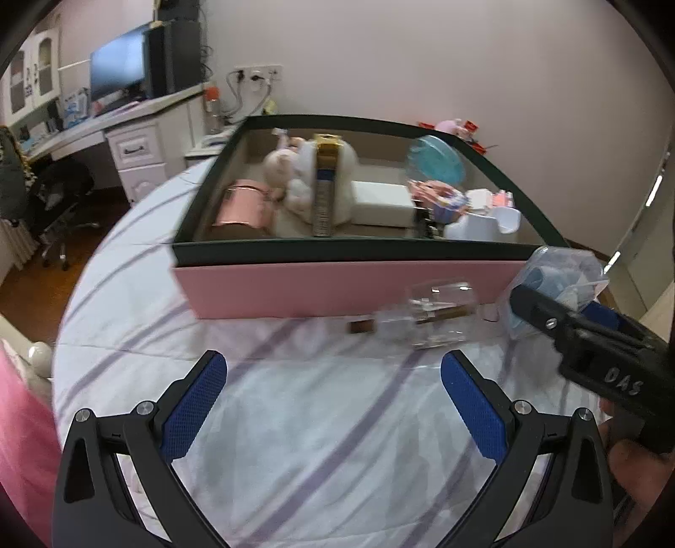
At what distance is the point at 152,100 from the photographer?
69.7cm

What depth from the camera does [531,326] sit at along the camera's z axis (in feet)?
0.39

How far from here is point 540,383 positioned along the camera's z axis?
0.13 meters

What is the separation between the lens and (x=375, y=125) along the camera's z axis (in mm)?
278

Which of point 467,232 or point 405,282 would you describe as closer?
point 405,282

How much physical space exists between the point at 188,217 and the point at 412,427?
164 mm

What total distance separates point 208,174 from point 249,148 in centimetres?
14.4

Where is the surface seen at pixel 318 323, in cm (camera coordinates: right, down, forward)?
(-0.7, 2.7, 14.9)

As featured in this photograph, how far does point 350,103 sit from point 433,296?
1.31 m

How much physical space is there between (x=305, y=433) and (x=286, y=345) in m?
0.05

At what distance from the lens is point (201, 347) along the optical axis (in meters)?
0.13

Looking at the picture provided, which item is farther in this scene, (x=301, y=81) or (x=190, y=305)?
(x=301, y=81)

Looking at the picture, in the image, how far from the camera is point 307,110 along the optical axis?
3.713 feet

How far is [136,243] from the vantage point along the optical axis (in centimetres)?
17.7

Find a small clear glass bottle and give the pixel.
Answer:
[425, 320]

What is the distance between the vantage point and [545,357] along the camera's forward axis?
14.1 cm

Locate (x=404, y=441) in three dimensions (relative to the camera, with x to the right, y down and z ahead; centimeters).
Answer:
(3.6, 8.1, 10.7)

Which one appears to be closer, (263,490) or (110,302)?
(263,490)
